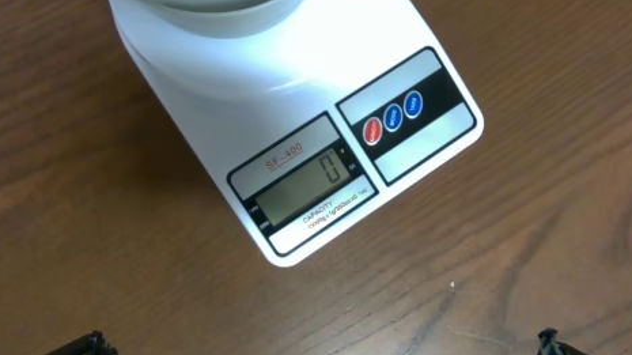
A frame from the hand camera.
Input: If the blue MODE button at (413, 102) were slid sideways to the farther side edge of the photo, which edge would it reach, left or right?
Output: Left
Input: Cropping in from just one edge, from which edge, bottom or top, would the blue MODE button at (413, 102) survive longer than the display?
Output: Bottom
